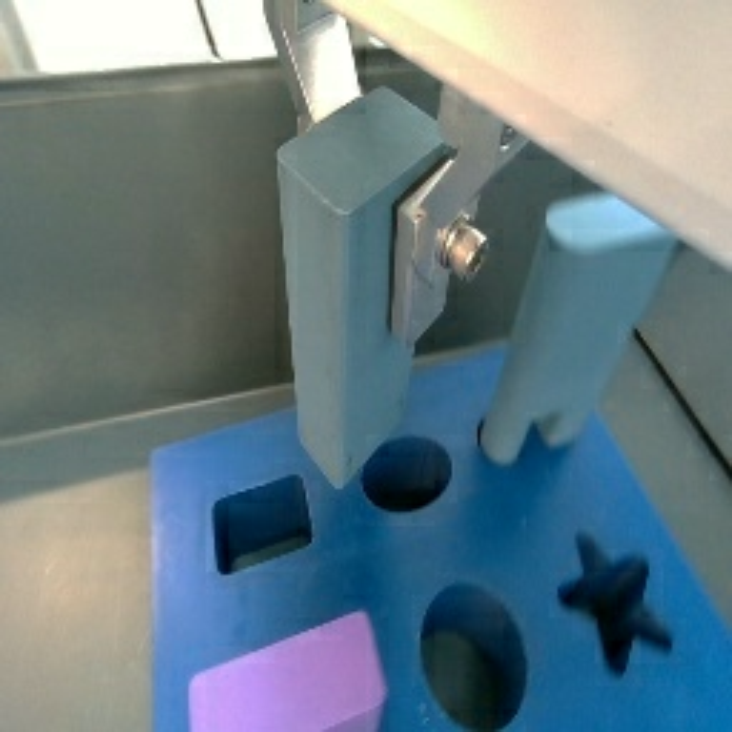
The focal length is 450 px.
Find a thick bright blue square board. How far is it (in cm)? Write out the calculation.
Location: (507, 533)
Edge pixels: (155, 541), (673, 541)
Size in pixels = 673 − 155 = 518 px
Real size ≈ 23.6 cm
Distance = focal length × real size / size in pixels = 450 × 23.6 / 518 = 20.5 cm
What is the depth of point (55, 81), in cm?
21.4
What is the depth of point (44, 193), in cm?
22.9
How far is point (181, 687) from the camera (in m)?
0.17
